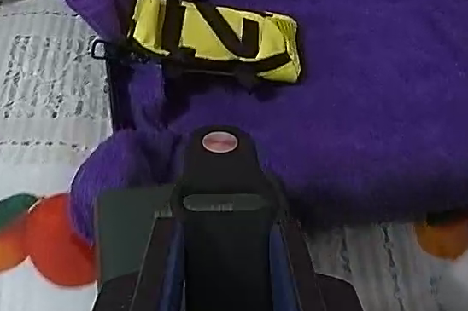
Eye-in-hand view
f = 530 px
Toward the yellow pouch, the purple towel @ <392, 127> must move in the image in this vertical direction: up.
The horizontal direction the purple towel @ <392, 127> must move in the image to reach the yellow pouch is left.
